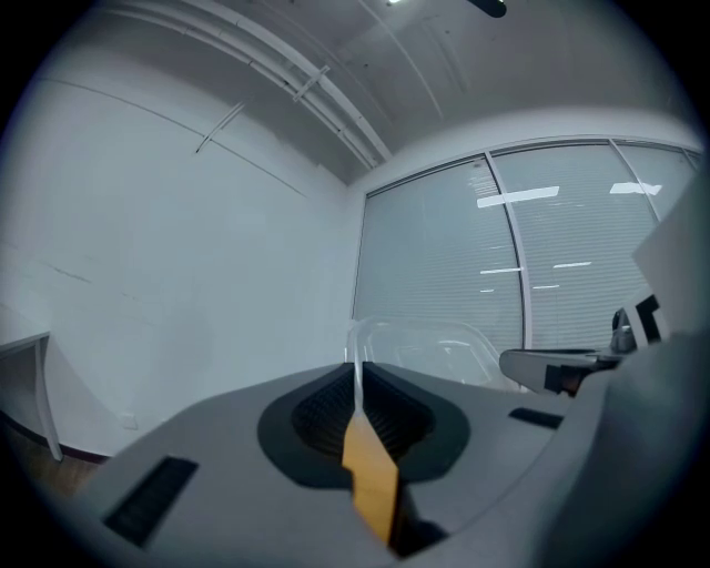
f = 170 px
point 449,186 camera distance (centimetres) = 100
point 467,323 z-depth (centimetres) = 77
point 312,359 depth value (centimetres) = 120
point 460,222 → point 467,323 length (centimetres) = 61
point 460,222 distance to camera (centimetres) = 91
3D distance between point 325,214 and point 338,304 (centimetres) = 82
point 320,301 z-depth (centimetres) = 132
